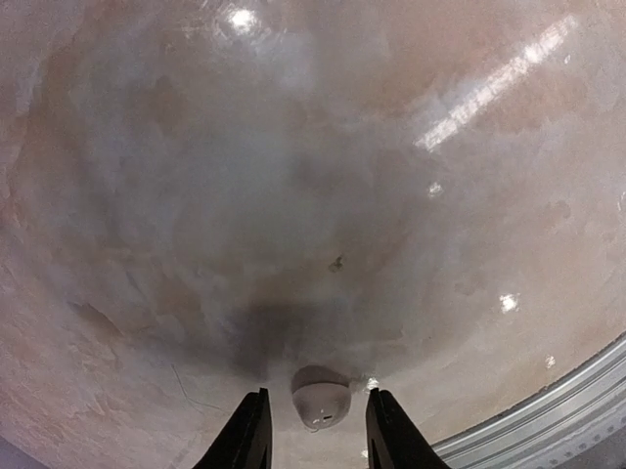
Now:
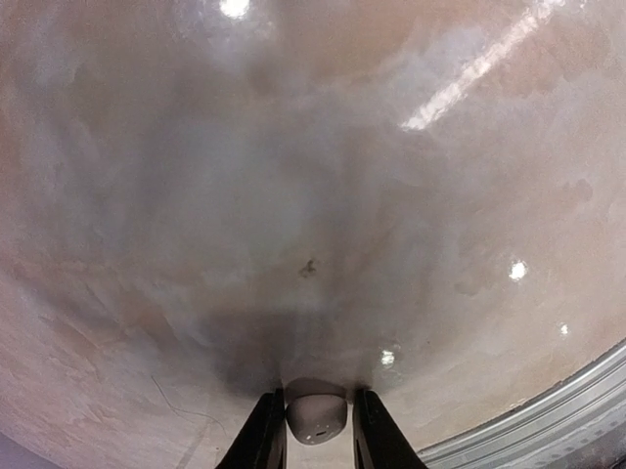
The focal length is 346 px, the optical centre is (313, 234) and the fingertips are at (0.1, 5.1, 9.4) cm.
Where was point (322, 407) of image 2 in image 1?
[328, 394]
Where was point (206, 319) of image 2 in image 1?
[238, 308]
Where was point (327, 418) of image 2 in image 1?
[332, 405]
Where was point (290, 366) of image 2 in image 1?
[304, 356]
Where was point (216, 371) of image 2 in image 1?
[235, 360]
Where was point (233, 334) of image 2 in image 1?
[258, 323]
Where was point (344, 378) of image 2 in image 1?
[351, 369]
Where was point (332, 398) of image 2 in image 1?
[337, 386]
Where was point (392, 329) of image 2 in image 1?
[399, 324]
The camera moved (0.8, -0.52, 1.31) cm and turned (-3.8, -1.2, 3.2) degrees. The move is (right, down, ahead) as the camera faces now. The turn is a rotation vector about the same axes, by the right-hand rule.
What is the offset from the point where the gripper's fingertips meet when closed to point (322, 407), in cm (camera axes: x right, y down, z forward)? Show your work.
In image 1: (328, 394)
Lens distortion: noticeable, but triangulation still works here
Corrected for the turn = (328, 394) rotated by (3.8, 1.2, -3.2) degrees = (343, 366)
Parallax in y = 366 - 407 = -41 px
Pixels from centre = 366 - 234 = 132 px
Depth = (focal length * move down - pixels from centre * move ahead) / parallax = (346 * (-0.52) - 132 * 1.31) / (-41) = (-179.92 - 172.92) / (-41) = -352.84 / (-41) = 8.6 cm
Right of the camera ≈ 0.2 cm
Down from the camera ≈ 4.7 cm
From the fingertips = (right, down, depth) - fingertips = (0.2, 4.7, 8.6) - (0.1, 5.1, 9.4) = (0.1, -0.4, -0.8) cm
Between the fingers? yes
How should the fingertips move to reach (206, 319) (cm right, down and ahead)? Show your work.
In image 1: (238, 308)
Lens distortion: too large to triangulate
Estimated depth ≈ 7.5 cm
Right of the camera ≈ -2.5 cm
Down from the camera ≈ 2.0 cm
From the fingertips = (right, down, depth) - fingertips = (-2.5, 2.0, 7.5) - (0.1, 5.1, 9.4) = (-2.6, -3.1, -1.9) cm
Between the fingers? no
